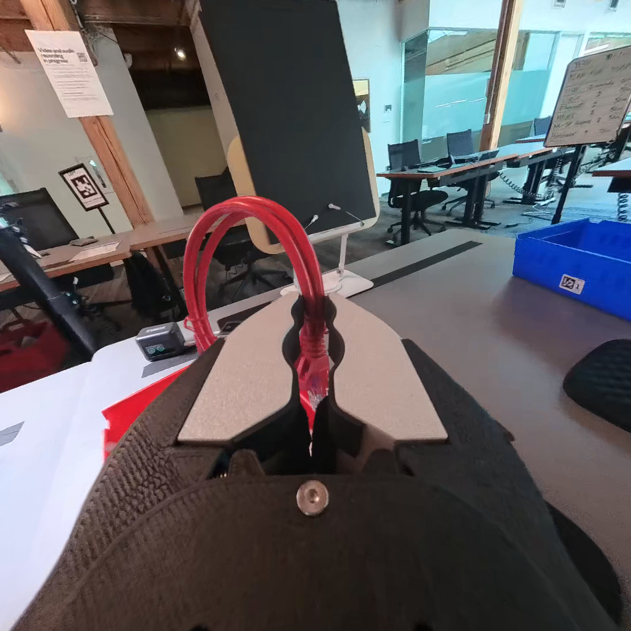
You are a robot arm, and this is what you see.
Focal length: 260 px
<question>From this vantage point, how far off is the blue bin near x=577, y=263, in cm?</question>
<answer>approx. 50.7cm</answer>
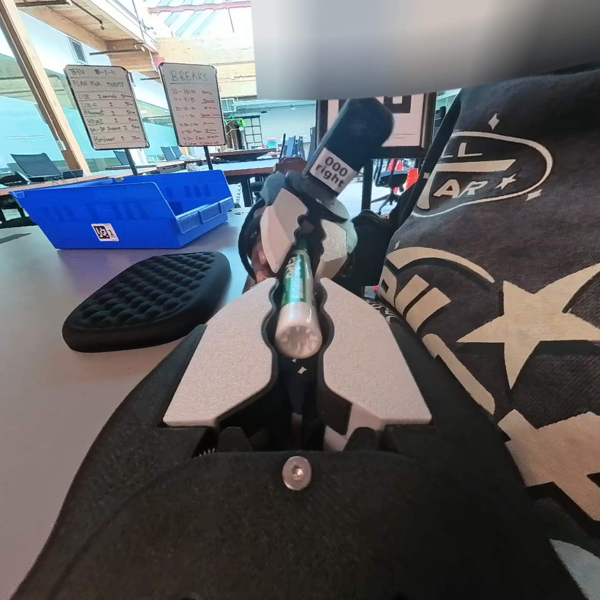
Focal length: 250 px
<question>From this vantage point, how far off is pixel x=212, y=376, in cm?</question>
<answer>approx. 7.4cm</answer>
